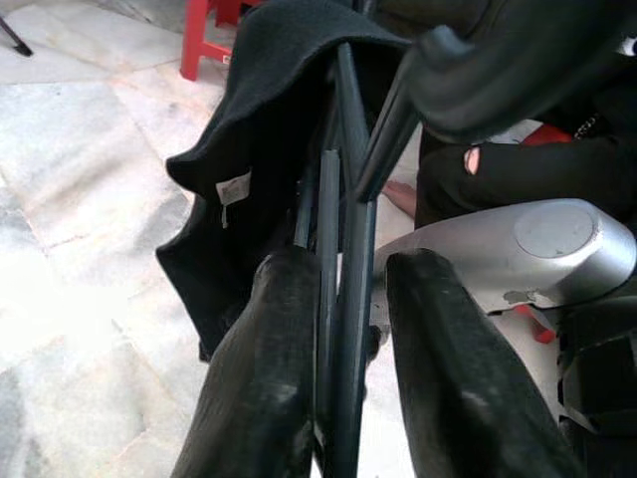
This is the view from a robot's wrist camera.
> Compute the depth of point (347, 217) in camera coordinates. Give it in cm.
Point (347, 217) sits about 9.4 cm away.
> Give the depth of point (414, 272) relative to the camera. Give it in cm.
Around 8.0 cm.
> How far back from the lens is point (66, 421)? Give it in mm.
It's roughly 701 mm from the lens.
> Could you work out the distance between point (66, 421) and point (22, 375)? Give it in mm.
Estimated: 118 mm.
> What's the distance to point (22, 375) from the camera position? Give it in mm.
719 mm from the camera.
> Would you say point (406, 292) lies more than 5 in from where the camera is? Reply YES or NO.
NO
